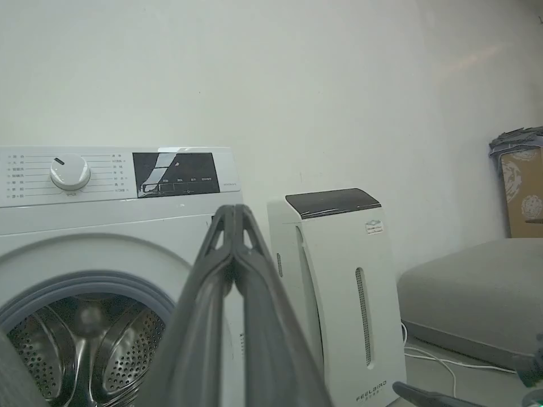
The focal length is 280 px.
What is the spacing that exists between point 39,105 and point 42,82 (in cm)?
6.9

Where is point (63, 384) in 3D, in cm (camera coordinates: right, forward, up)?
(-54.3, 65.3, -48.0)

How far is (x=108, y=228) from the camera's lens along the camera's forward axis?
1.350 ft

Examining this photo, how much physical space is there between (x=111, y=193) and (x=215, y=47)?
738 mm

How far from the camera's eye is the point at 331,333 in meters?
0.842

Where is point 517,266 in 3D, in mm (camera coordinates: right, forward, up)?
(940, 1130, -242)

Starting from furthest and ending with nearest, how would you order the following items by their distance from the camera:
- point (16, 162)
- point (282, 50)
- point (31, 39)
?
point (282, 50) → point (31, 39) → point (16, 162)

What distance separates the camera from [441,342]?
1.138 m

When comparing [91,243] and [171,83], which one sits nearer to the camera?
[91,243]

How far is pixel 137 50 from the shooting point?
31.22 inches

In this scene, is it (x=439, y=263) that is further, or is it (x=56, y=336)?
(x=439, y=263)

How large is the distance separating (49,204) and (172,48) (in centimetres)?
69.9

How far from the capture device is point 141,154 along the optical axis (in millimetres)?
454

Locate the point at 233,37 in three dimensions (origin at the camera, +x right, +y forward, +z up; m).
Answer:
(-0.136, 0.965, 0.602)

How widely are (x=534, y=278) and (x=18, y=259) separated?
1415mm

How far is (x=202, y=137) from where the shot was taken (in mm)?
879

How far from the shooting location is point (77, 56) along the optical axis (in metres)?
0.706

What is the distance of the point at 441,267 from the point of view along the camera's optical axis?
4.110 ft

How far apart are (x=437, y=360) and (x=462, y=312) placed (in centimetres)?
23.7

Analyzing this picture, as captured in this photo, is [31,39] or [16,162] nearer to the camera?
[16,162]

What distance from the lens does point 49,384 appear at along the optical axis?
25.03 inches

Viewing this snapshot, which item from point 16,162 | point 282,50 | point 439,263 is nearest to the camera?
point 16,162

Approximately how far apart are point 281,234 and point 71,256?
645mm
